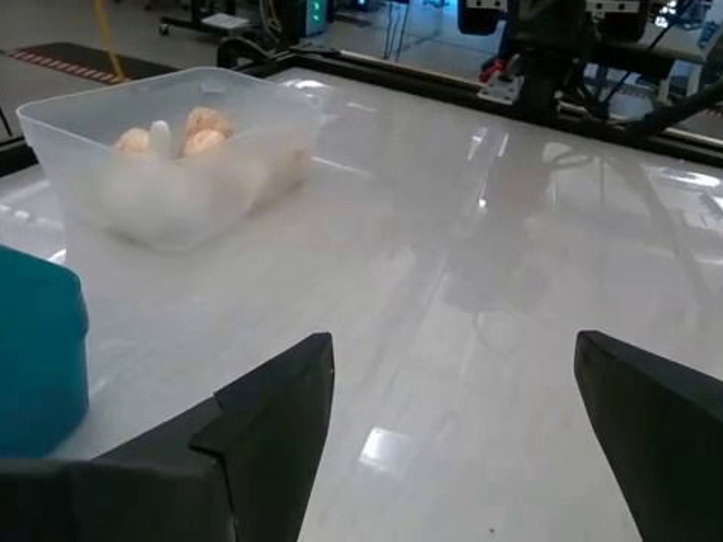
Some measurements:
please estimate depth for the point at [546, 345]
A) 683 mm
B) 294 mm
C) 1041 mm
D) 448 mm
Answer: B
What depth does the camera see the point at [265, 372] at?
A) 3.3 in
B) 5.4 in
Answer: A
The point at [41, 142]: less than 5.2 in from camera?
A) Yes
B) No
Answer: B
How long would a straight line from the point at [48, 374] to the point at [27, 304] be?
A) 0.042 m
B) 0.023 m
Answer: A
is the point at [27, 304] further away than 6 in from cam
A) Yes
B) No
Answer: A
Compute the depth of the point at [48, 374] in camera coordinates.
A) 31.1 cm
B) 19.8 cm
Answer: B
